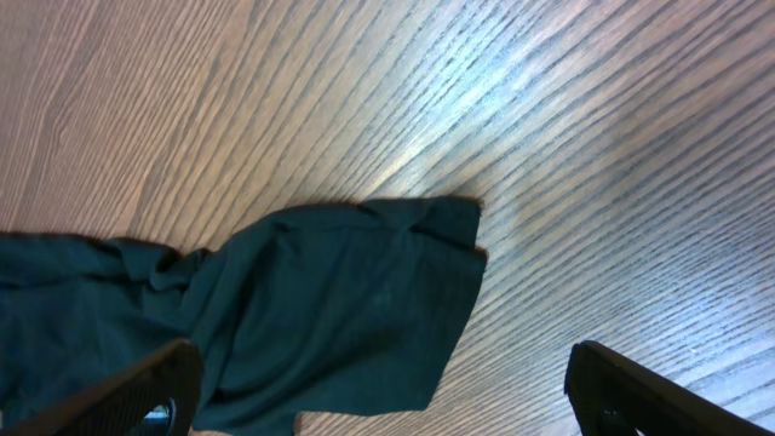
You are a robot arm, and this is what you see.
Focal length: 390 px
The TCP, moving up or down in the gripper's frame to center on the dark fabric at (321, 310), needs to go 7.8 centimetres down.
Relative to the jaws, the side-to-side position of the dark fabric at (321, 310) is 3.8 centimetres left.
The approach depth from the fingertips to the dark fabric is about 11.8 centimetres.
